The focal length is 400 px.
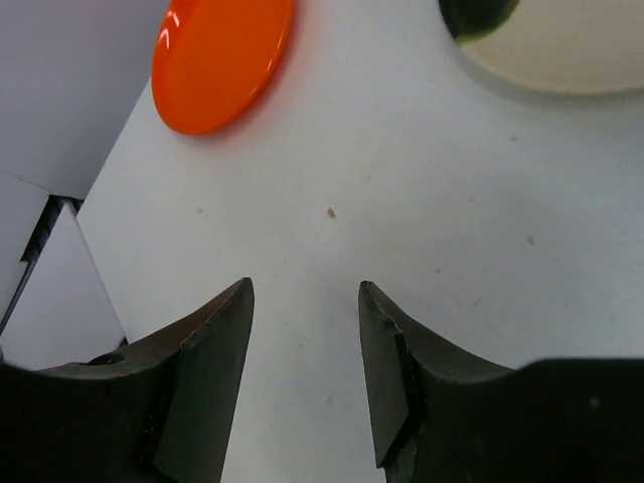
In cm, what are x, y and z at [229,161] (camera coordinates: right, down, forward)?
(-6.7, -6.3, 28.6)

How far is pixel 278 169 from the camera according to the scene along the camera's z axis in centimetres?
25.7

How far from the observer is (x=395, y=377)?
85 mm

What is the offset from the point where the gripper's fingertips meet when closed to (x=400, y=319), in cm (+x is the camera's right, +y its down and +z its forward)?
(2.7, 0.3, -4.3)

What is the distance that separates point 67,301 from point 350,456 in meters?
0.347

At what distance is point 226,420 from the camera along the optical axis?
0.365 ft

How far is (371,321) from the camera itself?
12.1 centimetres

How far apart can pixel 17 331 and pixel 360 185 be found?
1.582 ft

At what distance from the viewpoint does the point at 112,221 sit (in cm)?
37.5

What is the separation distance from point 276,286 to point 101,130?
0.991 ft

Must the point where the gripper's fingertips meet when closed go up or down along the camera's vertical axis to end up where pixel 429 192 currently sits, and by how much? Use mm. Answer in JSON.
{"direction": "up", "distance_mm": 44}

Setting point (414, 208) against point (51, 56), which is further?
point (51, 56)

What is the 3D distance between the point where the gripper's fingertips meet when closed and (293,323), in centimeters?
9.2

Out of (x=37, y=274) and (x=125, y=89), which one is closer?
(x=125, y=89)

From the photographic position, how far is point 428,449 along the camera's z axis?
0.066m

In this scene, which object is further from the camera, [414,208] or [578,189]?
[414,208]

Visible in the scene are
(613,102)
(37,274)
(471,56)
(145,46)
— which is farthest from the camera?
(37,274)

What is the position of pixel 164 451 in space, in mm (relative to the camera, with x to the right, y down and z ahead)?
(-27, 35, 68)

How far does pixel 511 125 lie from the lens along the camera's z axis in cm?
17.8

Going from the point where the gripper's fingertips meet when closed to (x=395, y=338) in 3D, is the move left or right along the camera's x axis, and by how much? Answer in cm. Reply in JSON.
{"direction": "right", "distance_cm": 2.3}

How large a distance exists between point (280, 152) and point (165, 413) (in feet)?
0.698

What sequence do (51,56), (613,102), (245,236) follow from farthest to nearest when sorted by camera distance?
(51,56) > (245,236) > (613,102)

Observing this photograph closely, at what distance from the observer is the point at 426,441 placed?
2.53 inches

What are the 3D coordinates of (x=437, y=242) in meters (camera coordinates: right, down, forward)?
(0.056, -0.003, 0.192)

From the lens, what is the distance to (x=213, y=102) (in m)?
0.290

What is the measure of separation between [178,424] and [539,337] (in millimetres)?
147

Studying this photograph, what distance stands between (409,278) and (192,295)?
17.0 cm
